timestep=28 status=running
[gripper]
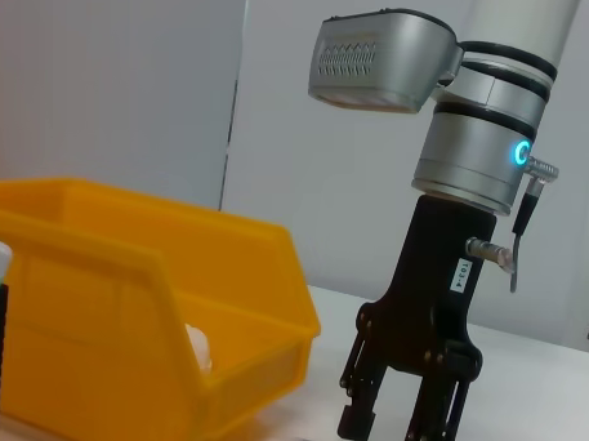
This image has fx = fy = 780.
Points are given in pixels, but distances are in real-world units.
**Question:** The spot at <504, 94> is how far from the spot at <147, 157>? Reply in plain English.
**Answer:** I'd say 431 millimetres.

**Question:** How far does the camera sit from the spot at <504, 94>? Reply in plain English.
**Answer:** 402 millimetres or so.

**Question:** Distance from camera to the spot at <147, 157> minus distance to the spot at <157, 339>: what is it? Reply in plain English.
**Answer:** By about 359 millimetres.

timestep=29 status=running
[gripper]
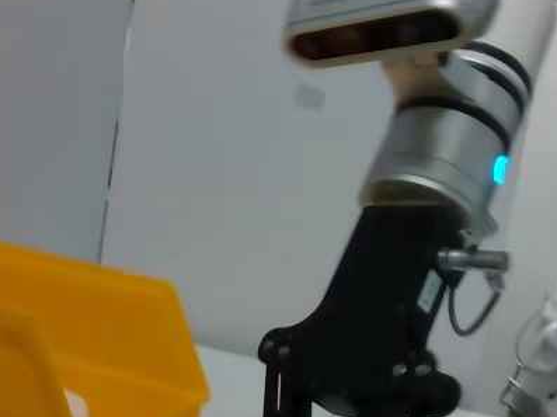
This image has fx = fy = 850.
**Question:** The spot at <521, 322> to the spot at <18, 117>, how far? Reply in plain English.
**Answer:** About 1988 millimetres apart.

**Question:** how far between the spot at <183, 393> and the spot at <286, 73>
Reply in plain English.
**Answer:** Looks like 439 millimetres.

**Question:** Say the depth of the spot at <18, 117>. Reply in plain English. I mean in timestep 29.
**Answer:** About 713 millimetres from the camera.

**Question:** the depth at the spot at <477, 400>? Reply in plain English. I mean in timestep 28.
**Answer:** Looks like 593 millimetres.

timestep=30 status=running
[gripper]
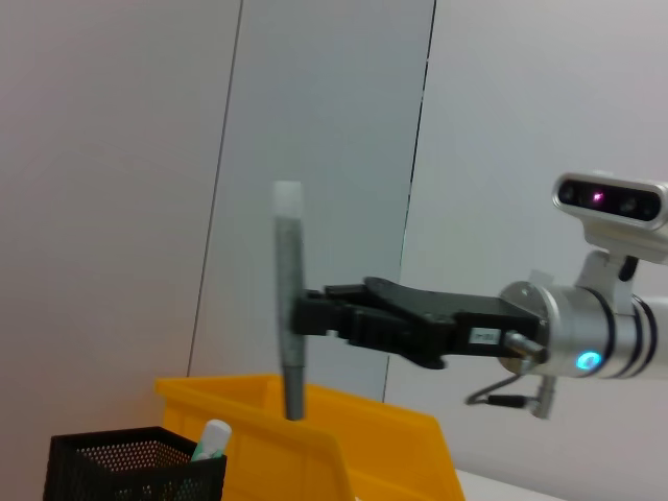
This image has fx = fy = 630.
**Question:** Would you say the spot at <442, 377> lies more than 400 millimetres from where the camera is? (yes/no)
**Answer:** Yes

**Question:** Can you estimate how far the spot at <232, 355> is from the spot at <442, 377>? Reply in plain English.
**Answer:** About 365 millimetres apart.

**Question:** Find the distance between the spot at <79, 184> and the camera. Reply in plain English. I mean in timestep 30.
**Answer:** 482 millimetres, roughly.

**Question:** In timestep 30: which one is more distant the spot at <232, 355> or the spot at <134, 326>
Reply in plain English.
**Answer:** The spot at <232, 355>, it's more distant.

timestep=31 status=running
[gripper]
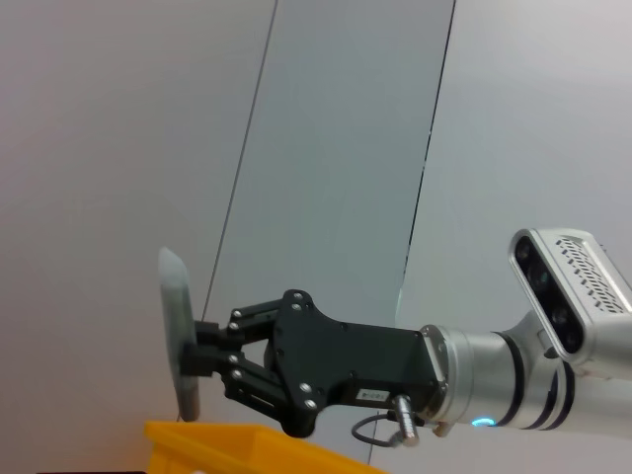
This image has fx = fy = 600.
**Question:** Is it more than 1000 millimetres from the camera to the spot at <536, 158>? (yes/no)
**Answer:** No

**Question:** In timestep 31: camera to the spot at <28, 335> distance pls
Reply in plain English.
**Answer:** It's roughly 443 millimetres from the lens.

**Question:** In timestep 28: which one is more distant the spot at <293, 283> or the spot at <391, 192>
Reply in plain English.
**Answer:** The spot at <391, 192> lies farther out.

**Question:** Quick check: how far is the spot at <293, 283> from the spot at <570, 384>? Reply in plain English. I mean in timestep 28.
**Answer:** approx 293 millimetres

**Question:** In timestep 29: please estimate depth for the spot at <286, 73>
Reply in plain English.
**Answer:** About 855 millimetres from the camera.

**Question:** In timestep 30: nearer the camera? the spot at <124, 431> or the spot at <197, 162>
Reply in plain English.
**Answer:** It's the spot at <124, 431>.

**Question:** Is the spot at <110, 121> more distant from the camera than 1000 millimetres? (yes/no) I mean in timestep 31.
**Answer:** No

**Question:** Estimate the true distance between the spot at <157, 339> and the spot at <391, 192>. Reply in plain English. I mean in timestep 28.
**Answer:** Just about 501 millimetres.

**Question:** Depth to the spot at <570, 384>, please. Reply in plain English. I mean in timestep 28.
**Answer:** I'd estimate 657 millimetres.

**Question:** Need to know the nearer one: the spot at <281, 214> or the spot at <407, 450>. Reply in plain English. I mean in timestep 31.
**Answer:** The spot at <281, 214> is nearer the lens.

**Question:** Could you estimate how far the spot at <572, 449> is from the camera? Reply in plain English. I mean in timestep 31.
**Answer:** Roughly 759 millimetres.

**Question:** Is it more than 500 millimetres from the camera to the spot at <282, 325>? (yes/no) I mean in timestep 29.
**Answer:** Yes

